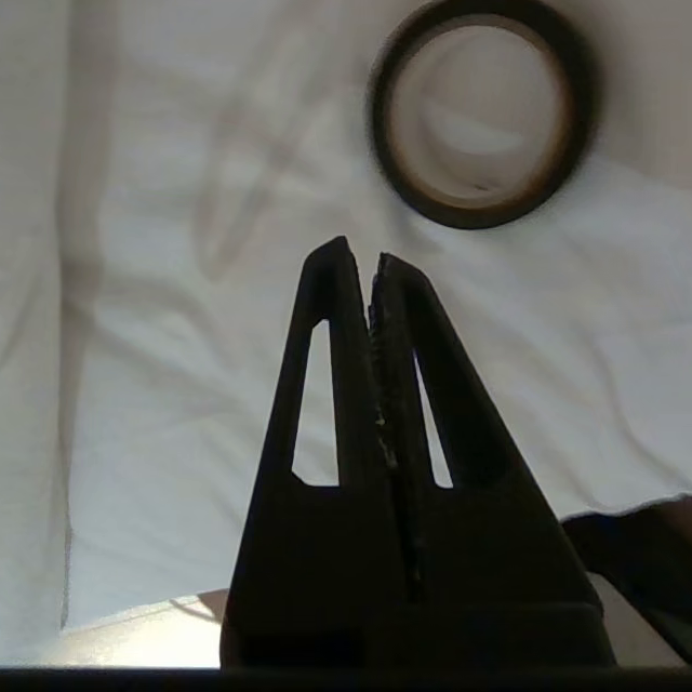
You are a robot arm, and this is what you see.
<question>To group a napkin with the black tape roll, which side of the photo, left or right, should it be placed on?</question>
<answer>Right</answer>
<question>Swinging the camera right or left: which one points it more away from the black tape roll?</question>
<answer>Left</answer>
